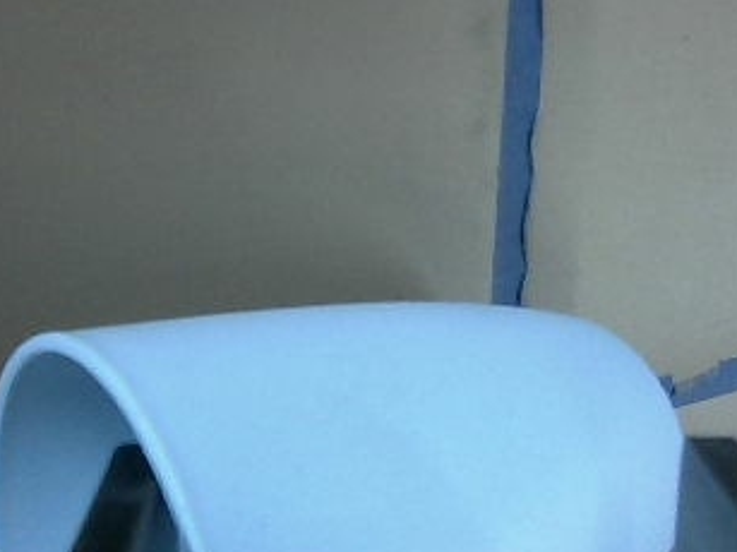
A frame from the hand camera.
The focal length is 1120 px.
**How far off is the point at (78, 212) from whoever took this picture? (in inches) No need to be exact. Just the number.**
8

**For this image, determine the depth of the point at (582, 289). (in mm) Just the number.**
263

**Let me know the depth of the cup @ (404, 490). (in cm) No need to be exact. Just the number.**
16

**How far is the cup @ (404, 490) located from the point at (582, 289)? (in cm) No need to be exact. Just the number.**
12

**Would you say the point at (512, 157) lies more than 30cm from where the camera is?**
no

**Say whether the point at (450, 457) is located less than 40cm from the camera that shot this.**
yes

